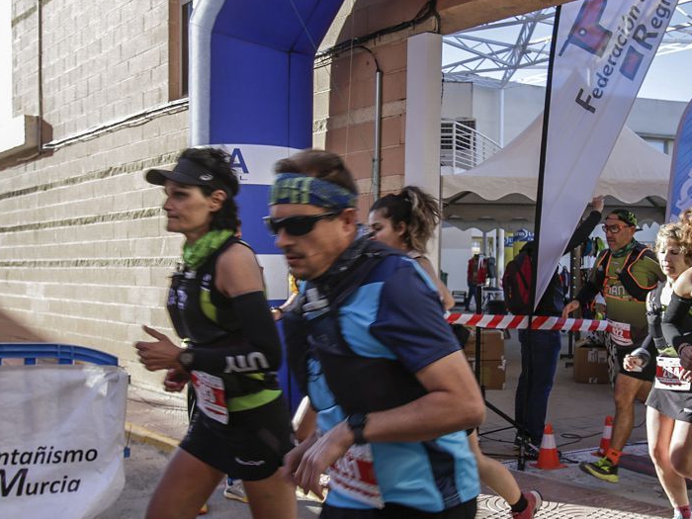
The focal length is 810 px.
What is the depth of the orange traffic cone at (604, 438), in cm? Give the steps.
Endpoints: (610, 415), (601, 456)
True size ≈ 32.9 cm
Size in the image = √((610 - 601)² + (456 - 415)²) = 42 px
Distance from the camera = focal length × true size / size in the image = 810 × 32.9 / 42 = 634.5 cm
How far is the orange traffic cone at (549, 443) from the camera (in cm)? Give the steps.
Endpoints: (546, 423), (561, 468)
True size ≈ 37.4 cm
Size in the image = √((561 - 546)² + (468 - 423)²) = 47 px
Distance from the camera = focal length × true size / size in the image = 810 × 37.4 / 47 = 644.6 cm
